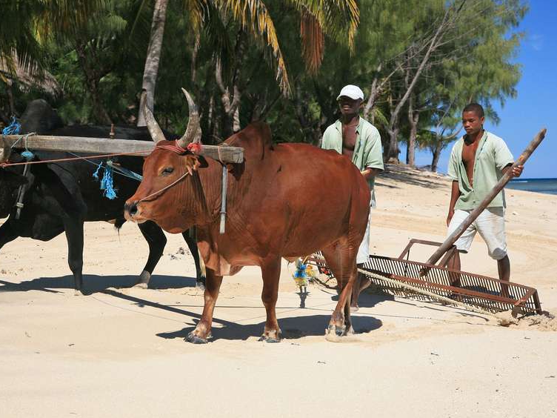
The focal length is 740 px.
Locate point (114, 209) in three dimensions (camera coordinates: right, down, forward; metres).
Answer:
(-1.80, 0.00, 8.06)

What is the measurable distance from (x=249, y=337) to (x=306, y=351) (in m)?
0.66

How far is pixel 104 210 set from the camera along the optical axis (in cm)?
796

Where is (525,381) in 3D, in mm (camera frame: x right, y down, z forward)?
(1650, 1150, 4917)

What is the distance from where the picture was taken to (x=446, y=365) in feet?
17.3

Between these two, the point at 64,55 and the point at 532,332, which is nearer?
the point at 532,332

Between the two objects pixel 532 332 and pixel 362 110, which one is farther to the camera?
pixel 362 110

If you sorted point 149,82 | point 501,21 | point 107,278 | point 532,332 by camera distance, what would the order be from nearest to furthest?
1. point 532,332
2. point 107,278
3. point 149,82
4. point 501,21

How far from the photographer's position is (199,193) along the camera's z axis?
5.52 meters

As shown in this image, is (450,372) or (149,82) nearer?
(450,372)

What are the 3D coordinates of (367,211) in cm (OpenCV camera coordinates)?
(80, 2, 658)

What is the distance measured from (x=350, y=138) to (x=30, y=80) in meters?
16.7

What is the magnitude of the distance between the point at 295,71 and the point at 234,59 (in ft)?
11.1

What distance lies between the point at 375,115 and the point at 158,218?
31492 millimetres

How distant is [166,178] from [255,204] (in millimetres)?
714

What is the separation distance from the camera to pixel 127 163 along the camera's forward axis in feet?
26.0

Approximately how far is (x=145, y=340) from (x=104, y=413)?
1800mm

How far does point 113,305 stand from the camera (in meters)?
7.02

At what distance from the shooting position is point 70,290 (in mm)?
7673

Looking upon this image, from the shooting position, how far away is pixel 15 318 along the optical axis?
6.20 metres

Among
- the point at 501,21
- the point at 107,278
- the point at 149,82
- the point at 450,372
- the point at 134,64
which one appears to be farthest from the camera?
the point at 501,21

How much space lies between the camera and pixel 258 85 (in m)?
24.8

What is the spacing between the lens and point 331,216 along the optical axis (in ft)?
19.9
